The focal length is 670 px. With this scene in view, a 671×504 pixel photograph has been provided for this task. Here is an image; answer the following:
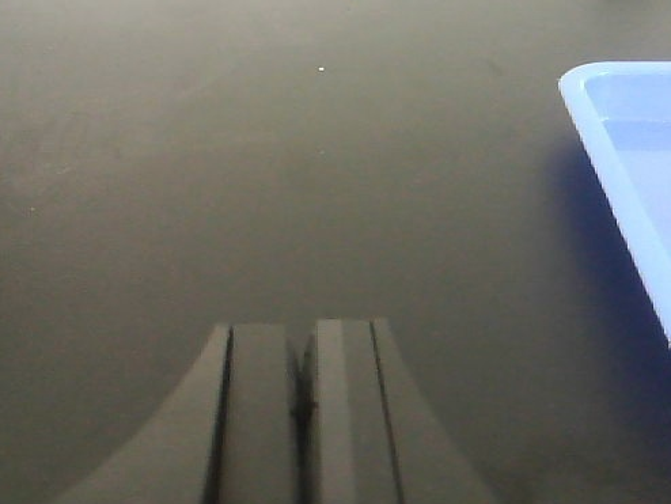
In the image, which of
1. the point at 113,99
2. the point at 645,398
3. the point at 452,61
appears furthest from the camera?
the point at 452,61

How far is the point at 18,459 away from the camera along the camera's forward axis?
0.250m

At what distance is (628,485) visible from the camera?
0.241 m

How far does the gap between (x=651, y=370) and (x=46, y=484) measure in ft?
0.762

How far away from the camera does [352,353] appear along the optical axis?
10.2 cm

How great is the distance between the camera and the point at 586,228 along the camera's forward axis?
0.344 metres

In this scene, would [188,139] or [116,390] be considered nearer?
[116,390]

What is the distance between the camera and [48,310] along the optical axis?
12.12 inches

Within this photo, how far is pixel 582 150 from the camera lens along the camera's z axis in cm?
40.0

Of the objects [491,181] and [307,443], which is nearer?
[307,443]

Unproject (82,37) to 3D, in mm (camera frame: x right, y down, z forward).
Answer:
(-217, -184, 557)

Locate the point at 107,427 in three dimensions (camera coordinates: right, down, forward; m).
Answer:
(-0.087, 0.067, 0.260)

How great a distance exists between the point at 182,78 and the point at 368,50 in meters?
0.147

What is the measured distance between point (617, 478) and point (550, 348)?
0.191 ft

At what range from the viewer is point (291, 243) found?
0.342 m

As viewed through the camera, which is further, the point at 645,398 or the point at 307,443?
the point at 645,398

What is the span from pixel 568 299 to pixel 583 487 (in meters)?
0.091

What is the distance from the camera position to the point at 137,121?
1.455 ft

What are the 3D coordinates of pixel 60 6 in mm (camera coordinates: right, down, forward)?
(-261, -233, 612)

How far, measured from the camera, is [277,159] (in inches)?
15.88

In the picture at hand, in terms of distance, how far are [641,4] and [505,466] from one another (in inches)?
18.85

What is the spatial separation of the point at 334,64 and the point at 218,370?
17.15 inches

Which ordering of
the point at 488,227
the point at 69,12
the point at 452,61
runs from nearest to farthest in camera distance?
the point at 488,227 < the point at 452,61 < the point at 69,12
